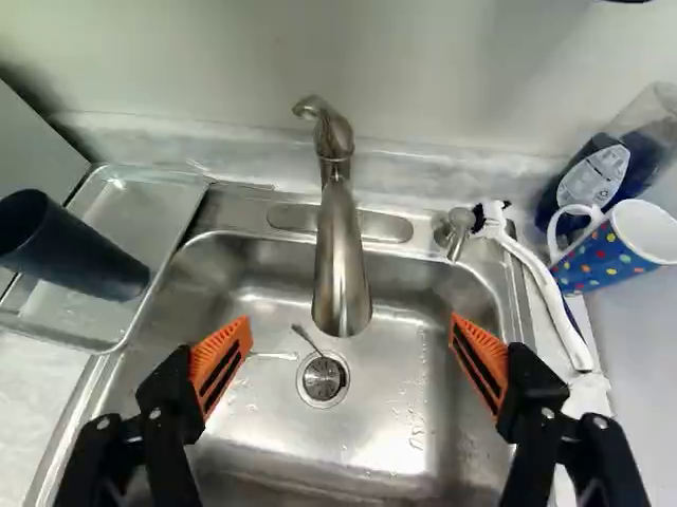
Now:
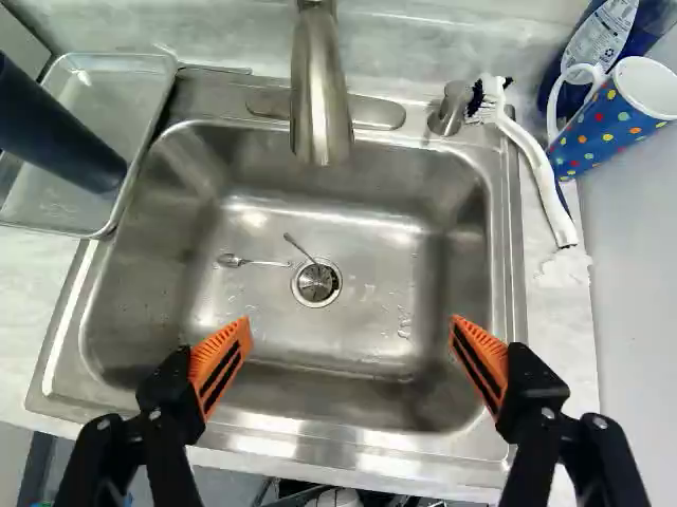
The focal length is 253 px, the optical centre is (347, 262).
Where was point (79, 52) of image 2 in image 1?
[118, 164]
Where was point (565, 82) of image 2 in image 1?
[563, 213]
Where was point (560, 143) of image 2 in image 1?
[563, 266]
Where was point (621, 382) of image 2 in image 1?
out of view
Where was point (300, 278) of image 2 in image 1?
[307, 373]
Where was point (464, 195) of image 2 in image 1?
[473, 304]
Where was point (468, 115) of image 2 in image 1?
[471, 233]
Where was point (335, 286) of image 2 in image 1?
[343, 383]
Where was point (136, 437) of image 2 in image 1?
on the gripper
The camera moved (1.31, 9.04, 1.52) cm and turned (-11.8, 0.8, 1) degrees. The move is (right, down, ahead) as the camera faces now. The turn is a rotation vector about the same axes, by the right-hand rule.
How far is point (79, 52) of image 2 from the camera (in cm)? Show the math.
Same point in image 1: (118, 164)
Lens distortion: too large to triangulate
Depth by eye: about 41.2 cm
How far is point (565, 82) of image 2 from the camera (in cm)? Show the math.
Same point in image 1: (563, 213)
Lens distortion: too large to triangulate
Depth by eye: about 33.3 cm
